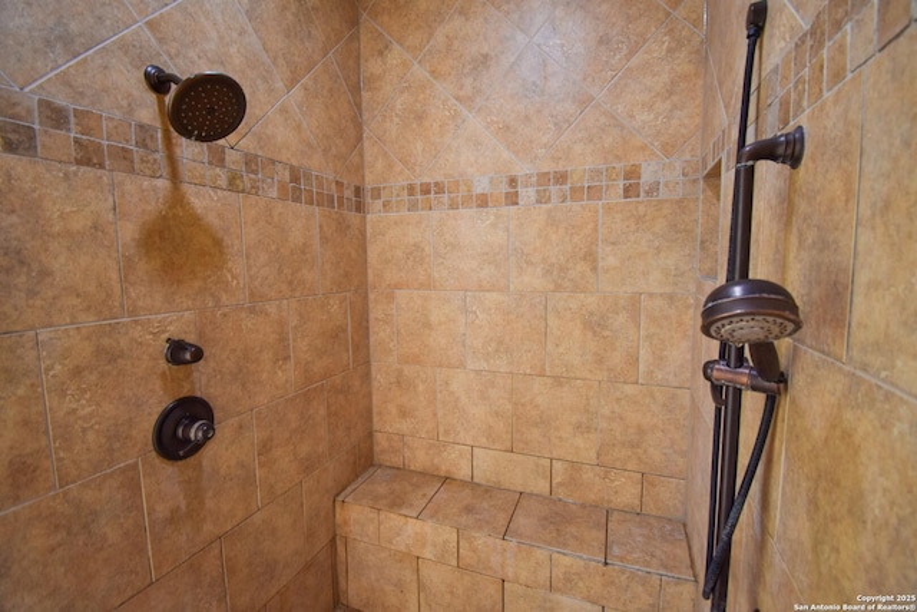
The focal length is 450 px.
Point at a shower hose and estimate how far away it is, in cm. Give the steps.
Position in the image: (740, 499)
Edges: (705, 598), (775, 396)
Size in the image = sqrt((775 - 705)^2 + (598 - 396)^2) = 214 px
Actual size ≈ 33.3 cm
Depth = focal length * actual size / size in the image = 450 * 33.3 / 214 = 70.0 cm
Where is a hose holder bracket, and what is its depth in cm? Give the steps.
Position in the image: (738, 380)
Edges: (704, 374), (783, 386)
Size in the image = sqrt((783 - 704)^2 + (386 - 374)^2) = 80 px
Actual size ≈ 11.8 cm
Depth = focal length * actual size / size in the image = 450 * 11.8 / 80 = 66.4 cm
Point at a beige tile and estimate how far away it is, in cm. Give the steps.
Position in the image: (826, 222)
Edges: (817, 348), (846, 82)
Size in the image = sqrt((846 - 817)^2 + (348 - 82)^2) = 268 px
Actual size ≈ 31.8 cm
Depth = focal length * actual size / size in the image = 450 * 31.8 / 268 = 53.4 cm
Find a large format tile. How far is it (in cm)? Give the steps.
Position in the image: (109, 390)
Edges: (58, 477), (159, 317)
Size in the image = sqrt((159 - 58)^2 + (477 - 317)^2) = 189 px
Actual size ≈ 34.1 cm
Depth = focal length * actual size / size in the image = 450 * 34.1 / 189 = 81.2 cm
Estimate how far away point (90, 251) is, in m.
0.78
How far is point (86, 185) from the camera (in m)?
0.77
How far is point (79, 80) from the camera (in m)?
0.76
